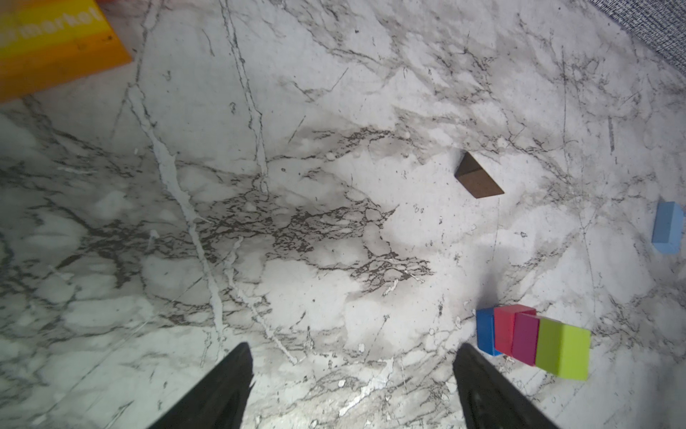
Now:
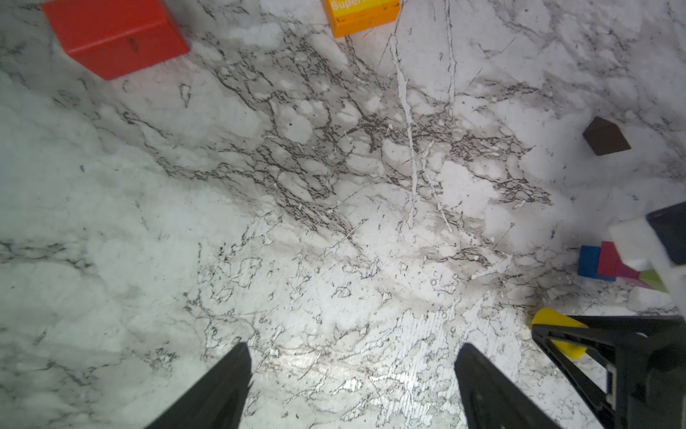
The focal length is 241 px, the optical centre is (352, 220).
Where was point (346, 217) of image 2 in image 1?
[82, 416]
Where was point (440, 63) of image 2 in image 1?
[234, 118]
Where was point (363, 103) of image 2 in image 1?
[87, 208]
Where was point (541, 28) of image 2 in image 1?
[381, 53]
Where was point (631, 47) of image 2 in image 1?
[490, 65]
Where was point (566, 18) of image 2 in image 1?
[411, 38]
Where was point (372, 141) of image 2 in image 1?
[118, 267]
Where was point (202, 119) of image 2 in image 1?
out of view
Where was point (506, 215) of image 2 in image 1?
[375, 307]
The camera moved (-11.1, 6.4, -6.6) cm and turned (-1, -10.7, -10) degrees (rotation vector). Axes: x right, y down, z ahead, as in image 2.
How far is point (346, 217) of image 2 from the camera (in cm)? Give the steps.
Match in image 1: (82, 416)
Lens distortion: small, but non-square pixels can throw off triangulation
Depth by eye ≈ 20.2 cm
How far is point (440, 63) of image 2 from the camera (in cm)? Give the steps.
Match in image 1: (234, 118)
Lens distortion: small, but non-square pixels can throw off triangulation
Depth by eye ≈ 21.8 cm
